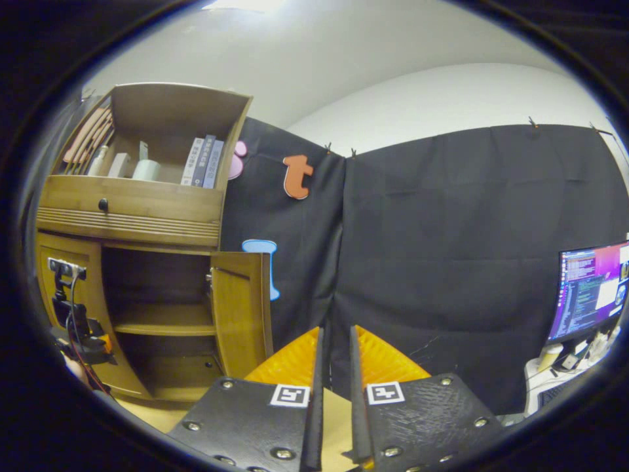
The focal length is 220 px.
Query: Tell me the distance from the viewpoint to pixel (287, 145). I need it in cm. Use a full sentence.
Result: The picture puts pixel (287, 145) at a depth of 106.6cm.
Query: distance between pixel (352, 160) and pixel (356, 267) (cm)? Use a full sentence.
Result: The 3D distance between pixel (352, 160) and pixel (356, 267) comes to 77.1cm.
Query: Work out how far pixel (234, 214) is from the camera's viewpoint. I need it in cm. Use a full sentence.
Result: The depth at pixel (234, 214) is 81.3cm.
